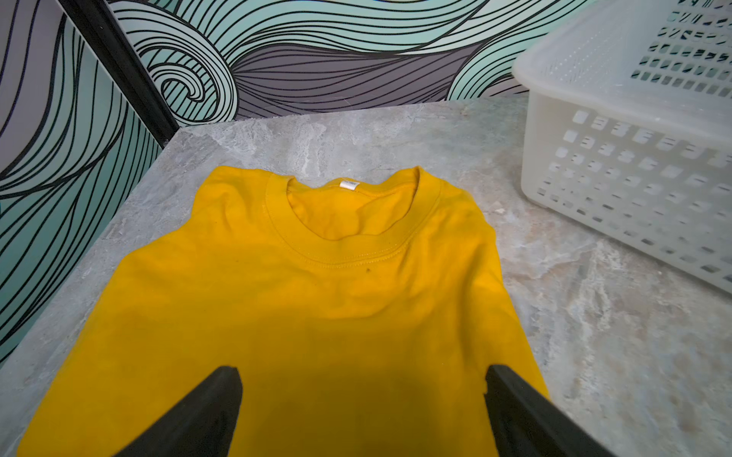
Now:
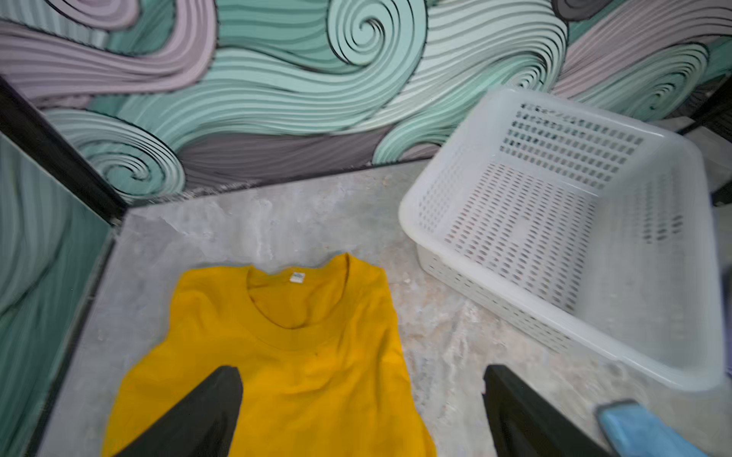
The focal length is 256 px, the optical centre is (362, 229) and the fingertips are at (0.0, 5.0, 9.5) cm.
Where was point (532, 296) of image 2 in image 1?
out of view
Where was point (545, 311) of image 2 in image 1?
out of view
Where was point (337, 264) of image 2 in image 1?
[403, 178]
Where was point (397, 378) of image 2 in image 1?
[500, 312]
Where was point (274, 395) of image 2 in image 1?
[305, 317]
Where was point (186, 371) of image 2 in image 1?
[198, 266]
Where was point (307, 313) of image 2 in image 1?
[359, 225]
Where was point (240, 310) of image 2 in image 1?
[274, 213]
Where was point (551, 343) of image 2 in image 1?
out of view
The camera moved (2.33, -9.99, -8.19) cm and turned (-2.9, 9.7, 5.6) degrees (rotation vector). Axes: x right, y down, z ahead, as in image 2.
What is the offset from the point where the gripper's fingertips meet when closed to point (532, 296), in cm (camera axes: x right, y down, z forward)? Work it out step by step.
In image 1: out of view, so can't triangulate
Depth by eye ≈ 21.3 cm
Right of the camera ≈ 14.2 cm
Down from the camera ≈ 5.2 cm
From the fingertips = (right, down, depth) - fingertips = (14.2, 5.2, 21.3) - (0.0, 5.0, 9.5) = (14.2, 0.2, 11.8) cm
Would the fingertips close on that exact spot? no
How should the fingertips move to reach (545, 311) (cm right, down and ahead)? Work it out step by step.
In image 1: out of view, so can't triangulate
Depth by eye ≈ 20.7 cm
Right of the camera ≈ 14.8 cm
Down from the camera ≈ 6.2 cm
From the fingertips = (right, down, depth) - fingertips = (14.8, 6.2, 20.7) - (0.0, 5.0, 9.5) = (14.8, 1.2, 11.2) cm
Would the fingertips close on that exact spot? no
